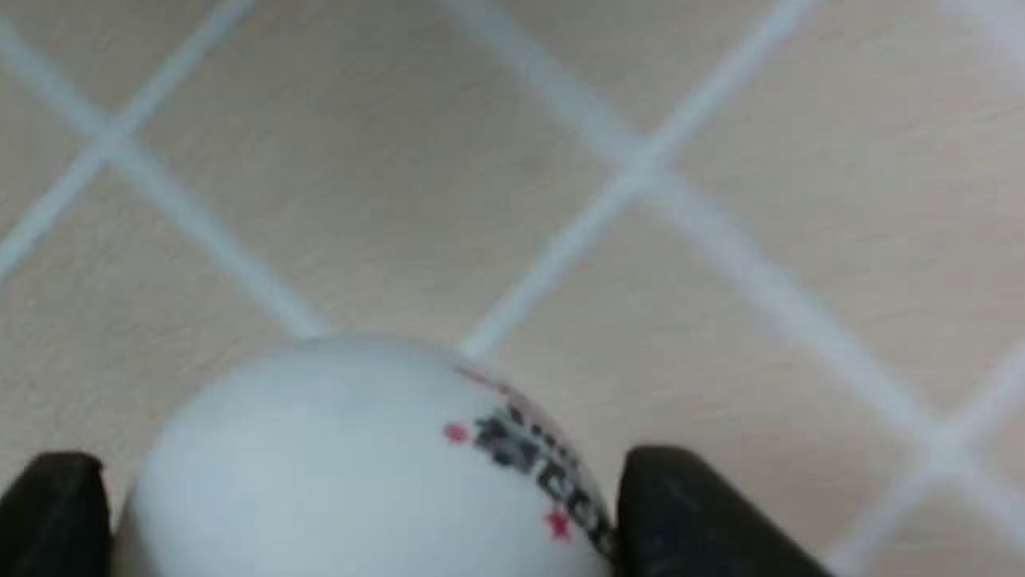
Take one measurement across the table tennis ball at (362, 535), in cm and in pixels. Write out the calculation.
Actual span ≈ 3.5 cm
Opposite edges: (117, 535), (612, 535)
Span in pixels = 612 − 117 = 495 px
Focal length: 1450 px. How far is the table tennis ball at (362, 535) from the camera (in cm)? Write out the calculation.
Depth = focal length × actual span / span in pixels = 1450 × 3.5 / 495 = 10.3 cm
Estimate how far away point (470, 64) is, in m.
0.169
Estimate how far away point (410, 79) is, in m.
0.169
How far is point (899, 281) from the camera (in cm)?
16.9
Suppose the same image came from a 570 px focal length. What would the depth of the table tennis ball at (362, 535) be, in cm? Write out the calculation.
Depth = focal length × actual span / span in pixels = 570 × 3.5 / 495 = 4.0 cm
